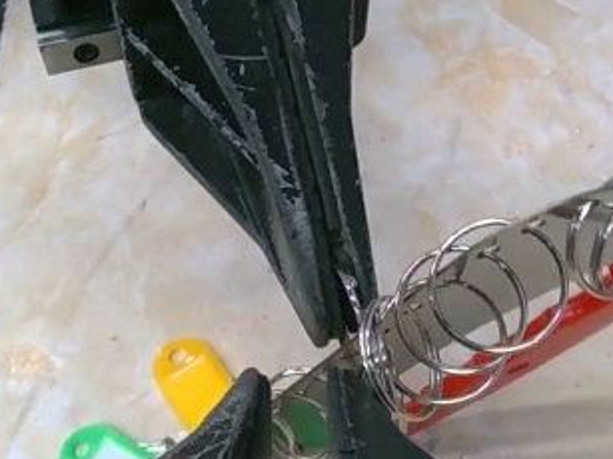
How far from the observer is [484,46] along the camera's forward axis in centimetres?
33.8

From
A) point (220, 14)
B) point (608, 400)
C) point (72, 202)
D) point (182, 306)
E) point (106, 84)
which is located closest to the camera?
point (220, 14)

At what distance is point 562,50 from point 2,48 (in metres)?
0.250

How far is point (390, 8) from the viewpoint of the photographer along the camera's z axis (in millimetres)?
355

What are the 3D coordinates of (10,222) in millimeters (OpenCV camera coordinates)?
(-116, -3, 311)

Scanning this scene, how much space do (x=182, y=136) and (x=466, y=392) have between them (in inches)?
3.39

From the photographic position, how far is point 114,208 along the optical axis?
1.016ft

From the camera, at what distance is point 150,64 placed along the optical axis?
177mm

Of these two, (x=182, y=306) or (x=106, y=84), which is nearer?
(x=182, y=306)

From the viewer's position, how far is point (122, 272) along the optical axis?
29.4cm

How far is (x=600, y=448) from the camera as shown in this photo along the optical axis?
0.240m

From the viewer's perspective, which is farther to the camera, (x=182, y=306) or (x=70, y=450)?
(x=182, y=306)

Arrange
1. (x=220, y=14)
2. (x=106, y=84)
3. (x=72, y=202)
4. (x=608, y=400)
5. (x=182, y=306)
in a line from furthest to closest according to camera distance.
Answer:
(x=106, y=84)
(x=72, y=202)
(x=182, y=306)
(x=608, y=400)
(x=220, y=14)

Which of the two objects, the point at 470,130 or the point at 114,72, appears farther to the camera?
the point at 114,72

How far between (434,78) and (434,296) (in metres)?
0.202

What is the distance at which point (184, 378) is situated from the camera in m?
0.267

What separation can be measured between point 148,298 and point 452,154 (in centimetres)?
12.9

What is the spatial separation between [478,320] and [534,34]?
230 millimetres

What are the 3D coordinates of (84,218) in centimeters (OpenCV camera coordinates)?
(-8.7, -0.4, 30.9)

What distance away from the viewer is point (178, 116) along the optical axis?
18.3 centimetres

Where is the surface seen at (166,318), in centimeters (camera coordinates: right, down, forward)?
(-5.0, 3.2, 28.1)

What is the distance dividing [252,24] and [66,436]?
0.582 ft

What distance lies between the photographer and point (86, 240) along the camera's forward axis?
303mm
